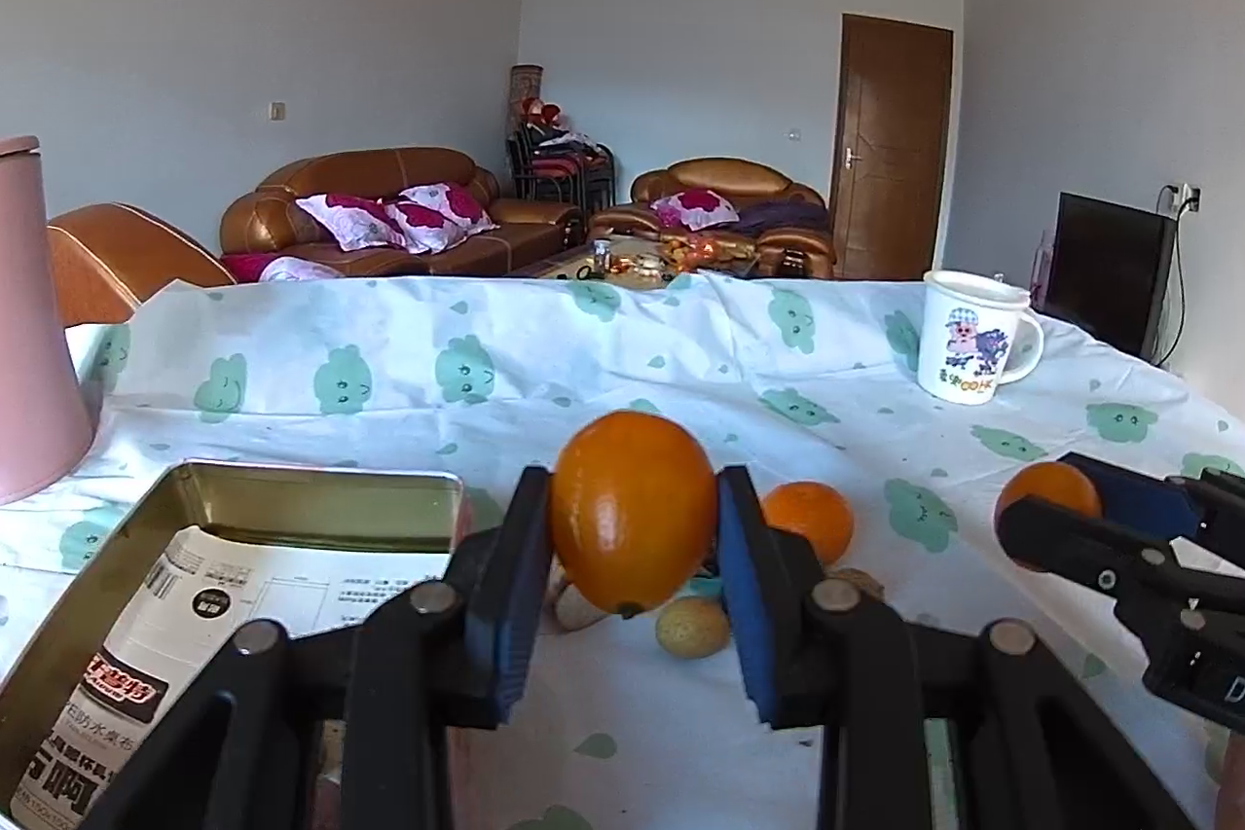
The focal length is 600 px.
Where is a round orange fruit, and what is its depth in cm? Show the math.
Location: (632, 511)
Edges: (550, 511), (716, 517)
Size in the image = √((716 − 550)² + (517 − 511)²) = 166 px
Actual size ≈ 3.1 cm
Depth = focal length × actual size ÷ size in the image = 600 × 3.1 ÷ 166 = 11.2 cm
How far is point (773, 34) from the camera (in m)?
3.992
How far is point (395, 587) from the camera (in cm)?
22.5
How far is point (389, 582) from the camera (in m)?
0.227
